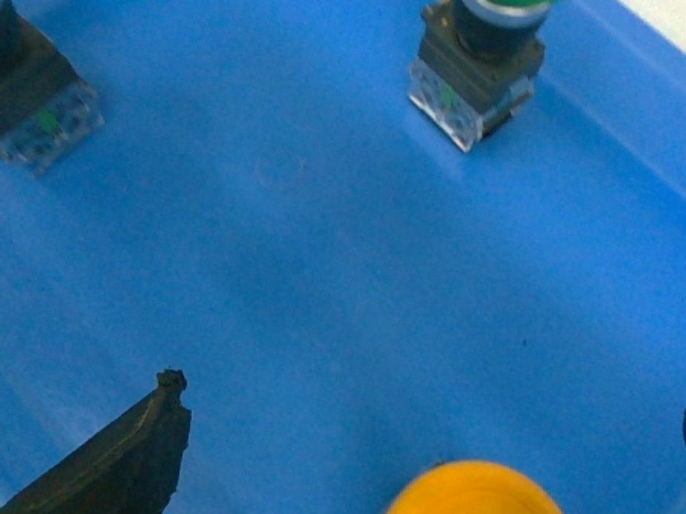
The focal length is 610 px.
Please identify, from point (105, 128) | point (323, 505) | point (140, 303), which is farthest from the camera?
point (105, 128)

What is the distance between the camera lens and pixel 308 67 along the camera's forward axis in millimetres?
239

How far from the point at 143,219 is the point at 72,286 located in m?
0.031

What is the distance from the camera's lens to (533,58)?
19.2 centimetres

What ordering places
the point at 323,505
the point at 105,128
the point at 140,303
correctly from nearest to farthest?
1. the point at 323,505
2. the point at 140,303
3. the point at 105,128

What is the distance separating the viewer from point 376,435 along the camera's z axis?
185 millimetres

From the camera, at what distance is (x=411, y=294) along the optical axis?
204mm

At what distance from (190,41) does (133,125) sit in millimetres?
43

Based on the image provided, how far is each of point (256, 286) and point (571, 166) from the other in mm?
124

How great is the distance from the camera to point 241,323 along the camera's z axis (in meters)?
0.198

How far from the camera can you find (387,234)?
8.35 inches

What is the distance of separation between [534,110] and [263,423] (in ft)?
0.501

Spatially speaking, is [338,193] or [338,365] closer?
[338,365]

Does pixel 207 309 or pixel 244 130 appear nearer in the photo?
pixel 207 309

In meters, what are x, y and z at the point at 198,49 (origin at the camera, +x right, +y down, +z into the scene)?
(-0.055, -0.079, 0.240)

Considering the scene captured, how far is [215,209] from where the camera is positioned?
21.4cm

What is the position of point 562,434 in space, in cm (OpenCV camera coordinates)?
(6.9, 5.6, 18.8)

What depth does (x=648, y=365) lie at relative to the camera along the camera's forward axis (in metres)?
0.198

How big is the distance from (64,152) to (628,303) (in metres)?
0.201

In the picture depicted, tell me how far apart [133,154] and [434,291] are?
11.5 cm

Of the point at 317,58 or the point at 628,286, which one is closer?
the point at 628,286

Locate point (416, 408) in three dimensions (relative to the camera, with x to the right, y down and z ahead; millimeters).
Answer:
(23, 47, 189)

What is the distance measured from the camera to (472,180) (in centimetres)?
22.1
